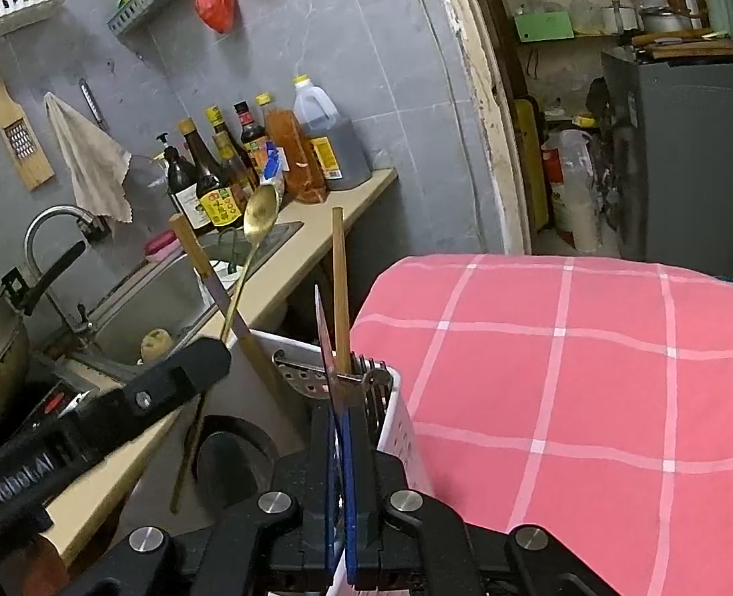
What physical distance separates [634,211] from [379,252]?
0.928m

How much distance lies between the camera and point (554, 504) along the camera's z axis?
8.90 inches

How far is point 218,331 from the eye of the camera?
531 mm

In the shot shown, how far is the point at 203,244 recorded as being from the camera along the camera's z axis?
86.6cm

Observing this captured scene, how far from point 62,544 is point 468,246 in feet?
2.963

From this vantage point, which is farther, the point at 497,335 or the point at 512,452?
the point at 497,335

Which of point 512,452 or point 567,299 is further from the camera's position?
point 567,299

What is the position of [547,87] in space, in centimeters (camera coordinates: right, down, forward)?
(89.2, -101.4, 166.6)

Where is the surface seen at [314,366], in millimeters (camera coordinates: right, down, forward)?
(-24, 33, 193)

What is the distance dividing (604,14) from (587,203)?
2.959 feet

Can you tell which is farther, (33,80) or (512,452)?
(33,80)

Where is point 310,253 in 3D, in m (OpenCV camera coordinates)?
(-0.087, -0.069, 0.634)

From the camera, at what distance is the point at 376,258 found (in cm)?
103.6

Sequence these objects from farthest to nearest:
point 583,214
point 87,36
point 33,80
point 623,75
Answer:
1. point 583,214
2. point 623,75
3. point 87,36
4. point 33,80

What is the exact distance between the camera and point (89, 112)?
73.2 centimetres

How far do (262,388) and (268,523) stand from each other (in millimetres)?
119

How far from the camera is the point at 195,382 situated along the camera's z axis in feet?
0.459

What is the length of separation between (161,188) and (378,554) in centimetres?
104.3

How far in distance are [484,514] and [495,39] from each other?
1904mm

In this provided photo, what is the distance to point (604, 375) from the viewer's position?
0.919 ft

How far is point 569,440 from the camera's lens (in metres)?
0.255

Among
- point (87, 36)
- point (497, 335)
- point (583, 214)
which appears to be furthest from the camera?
point (583, 214)

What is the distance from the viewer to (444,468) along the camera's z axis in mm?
274
